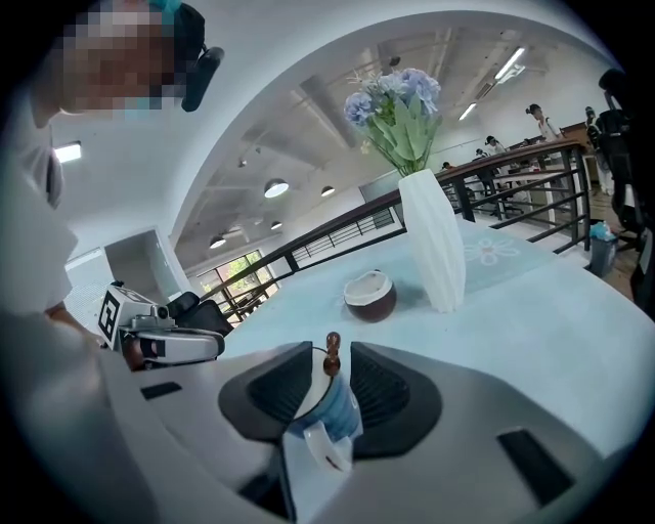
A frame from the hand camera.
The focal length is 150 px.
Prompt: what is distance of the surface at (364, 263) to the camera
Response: 623 mm from the camera.

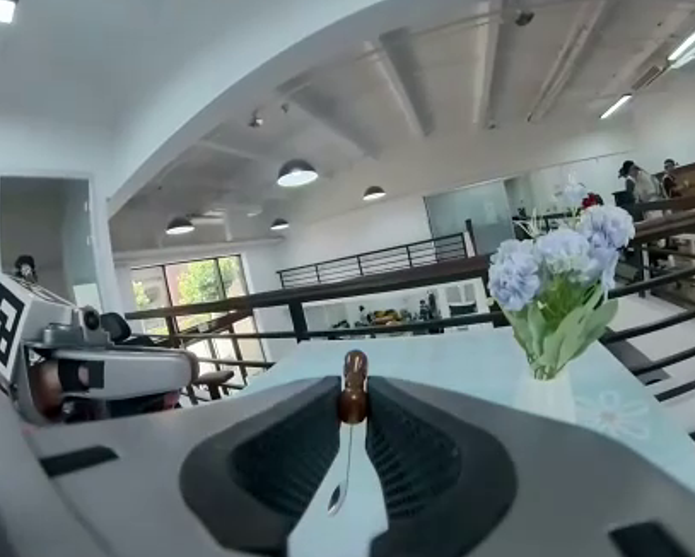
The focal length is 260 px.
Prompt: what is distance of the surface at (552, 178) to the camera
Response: 4617 mm from the camera.

